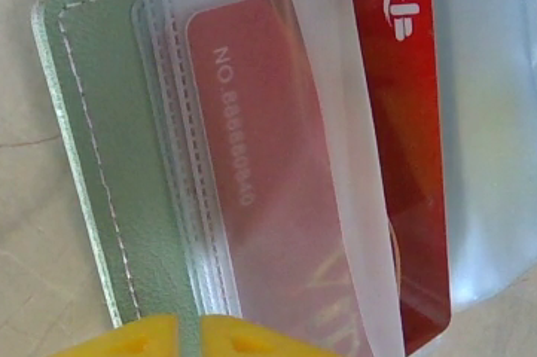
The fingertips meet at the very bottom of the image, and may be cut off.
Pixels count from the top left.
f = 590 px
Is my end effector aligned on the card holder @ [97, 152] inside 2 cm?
no
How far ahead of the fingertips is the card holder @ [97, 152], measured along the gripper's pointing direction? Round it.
1 cm
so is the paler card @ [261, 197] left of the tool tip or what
no
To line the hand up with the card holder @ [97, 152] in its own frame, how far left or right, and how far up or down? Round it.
left 1 cm, then up 3 cm
